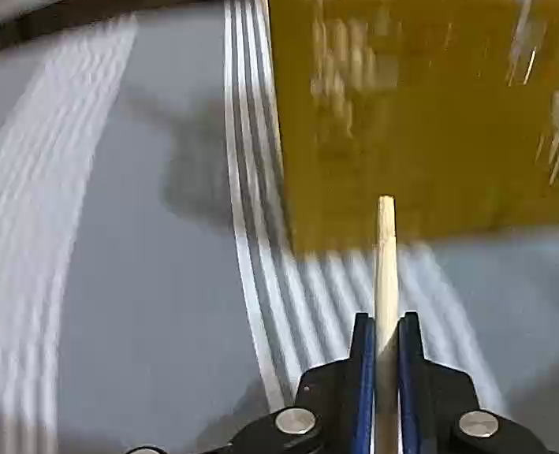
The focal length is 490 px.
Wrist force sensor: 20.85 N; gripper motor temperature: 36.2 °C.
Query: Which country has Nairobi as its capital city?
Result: Kenya
Query: If you measured from the camera, would the surface at 1,229 or the surface at 212,60 be closer? Tell me briefly.
Result: Should be the surface at 1,229.
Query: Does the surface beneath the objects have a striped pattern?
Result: Yes, it does.
Query: the surface at 411,228 further than 20 in from cam
Reply YES or NO.
Result: NO.
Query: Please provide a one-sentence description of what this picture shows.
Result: A dark gripper holds a thin, pale stick upright in front of a yellow, box-like object standing on a grey surface with white stripes.
Query: Would you say the yellow perforated utensil holder near 449,87 sits under 3.5 in away from the camera? Reply YES or NO.
Result: NO.
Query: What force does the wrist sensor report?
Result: 20.85 N
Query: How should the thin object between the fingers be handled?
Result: Grip it gently, without bending it.
